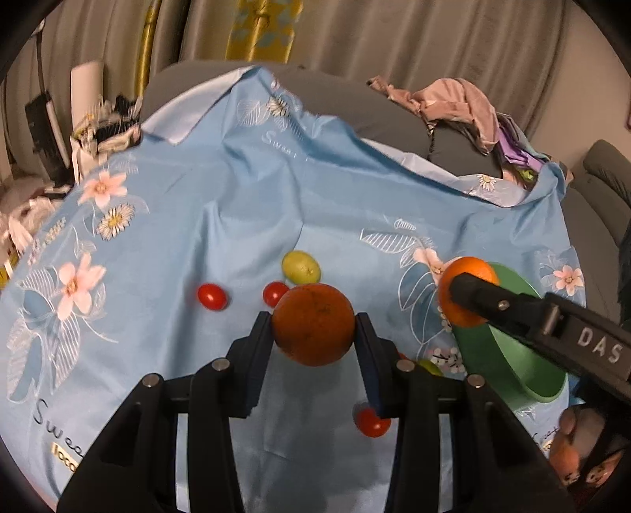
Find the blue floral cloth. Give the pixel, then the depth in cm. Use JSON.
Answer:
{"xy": [244, 221], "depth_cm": 27.4}

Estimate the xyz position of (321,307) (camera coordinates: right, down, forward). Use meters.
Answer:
(0.002, 0.021, 0.106)

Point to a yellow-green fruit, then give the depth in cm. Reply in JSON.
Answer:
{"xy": [300, 268], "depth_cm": 25.0}

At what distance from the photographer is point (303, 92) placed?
44.4cm

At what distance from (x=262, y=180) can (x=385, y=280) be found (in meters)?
0.238

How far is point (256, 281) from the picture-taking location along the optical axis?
256 millimetres

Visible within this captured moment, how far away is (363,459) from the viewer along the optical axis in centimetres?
14.6

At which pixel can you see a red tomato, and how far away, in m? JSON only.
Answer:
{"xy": [212, 296], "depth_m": 0.209}

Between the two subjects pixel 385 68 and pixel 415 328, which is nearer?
pixel 415 328

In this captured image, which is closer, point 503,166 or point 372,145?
point 372,145

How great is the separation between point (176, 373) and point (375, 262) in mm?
254

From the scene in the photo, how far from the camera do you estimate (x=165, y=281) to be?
22.2 centimetres

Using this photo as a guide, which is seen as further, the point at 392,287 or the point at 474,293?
the point at 392,287

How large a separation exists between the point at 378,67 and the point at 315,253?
0.894 meters

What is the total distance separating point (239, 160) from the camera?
408mm

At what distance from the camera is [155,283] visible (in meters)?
0.216

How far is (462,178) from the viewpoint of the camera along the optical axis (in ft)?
1.652

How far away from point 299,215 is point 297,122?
0.268 m

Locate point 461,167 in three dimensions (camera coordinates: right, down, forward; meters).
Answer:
(0.389, -0.246, 0.533)

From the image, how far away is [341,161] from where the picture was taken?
0.516 meters
